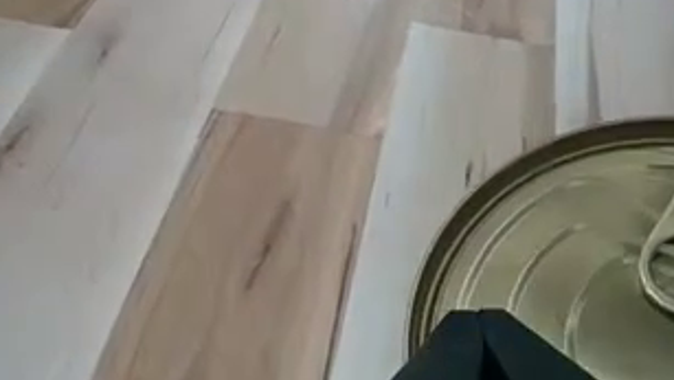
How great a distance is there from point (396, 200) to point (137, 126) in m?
0.051

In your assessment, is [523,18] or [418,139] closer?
[418,139]

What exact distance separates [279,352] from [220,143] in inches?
1.73

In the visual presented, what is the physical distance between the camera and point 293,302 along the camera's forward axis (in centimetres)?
11.7

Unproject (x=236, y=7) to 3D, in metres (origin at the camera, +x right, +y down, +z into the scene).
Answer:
(-0.021, -0.040, 0.161)

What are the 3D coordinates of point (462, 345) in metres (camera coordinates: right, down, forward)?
(0.016, 0.020, 0.089)

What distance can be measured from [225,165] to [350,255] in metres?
0.029

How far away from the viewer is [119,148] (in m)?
0.136

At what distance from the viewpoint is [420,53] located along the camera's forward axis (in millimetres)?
156

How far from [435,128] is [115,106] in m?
0.062

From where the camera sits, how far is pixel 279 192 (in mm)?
130

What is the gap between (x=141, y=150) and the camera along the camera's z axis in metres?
0.136

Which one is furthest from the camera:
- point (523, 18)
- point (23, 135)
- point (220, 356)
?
point (523, 18)

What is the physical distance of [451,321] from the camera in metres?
0.099

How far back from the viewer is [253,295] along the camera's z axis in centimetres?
11.8

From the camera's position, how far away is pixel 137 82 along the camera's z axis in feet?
0.478

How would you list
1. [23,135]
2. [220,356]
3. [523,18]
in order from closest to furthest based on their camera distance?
[220,356] < [23,135] < [523,18]

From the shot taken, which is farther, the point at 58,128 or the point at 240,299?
the point at 58,128

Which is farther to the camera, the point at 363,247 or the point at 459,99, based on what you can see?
the point at 459,99

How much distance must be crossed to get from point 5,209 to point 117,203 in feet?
0.061

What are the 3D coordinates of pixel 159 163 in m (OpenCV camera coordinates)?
(-0.032, -0.005, 0.133)

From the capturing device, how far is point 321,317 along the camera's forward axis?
0.378 ft

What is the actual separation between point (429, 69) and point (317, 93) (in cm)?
2.6
